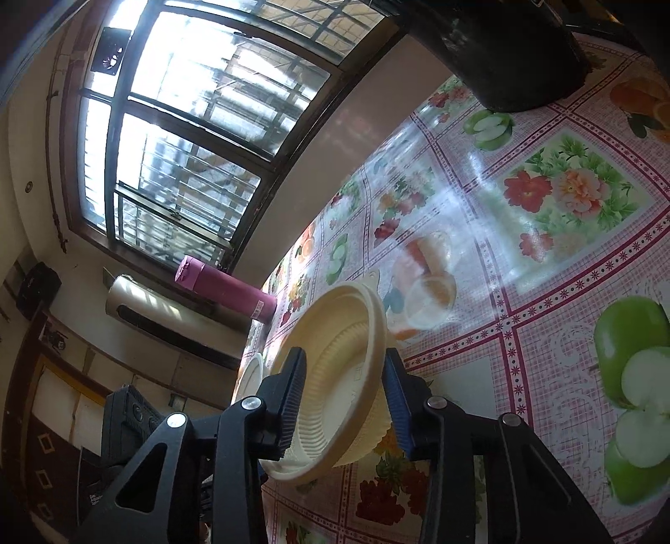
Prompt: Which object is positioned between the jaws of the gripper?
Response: A cream plastic bowl or basket

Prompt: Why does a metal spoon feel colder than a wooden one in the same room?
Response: Metal conducts heat away from your hand faster than wood does.

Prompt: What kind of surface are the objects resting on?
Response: They are on a table covered with a glossy cloth patterned with fruit and flowers.

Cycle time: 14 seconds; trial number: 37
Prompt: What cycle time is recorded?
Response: 14 seconds

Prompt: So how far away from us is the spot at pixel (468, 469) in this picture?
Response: In this image, the depth of the spot at pixel (468, 469) is roughly 4.8 centimetres.

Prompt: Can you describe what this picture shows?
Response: A tilted view from a black two-fingered gripper shows a pale plastic container, a pink bottle and a dark container on a patterned table, with a barred window behind.

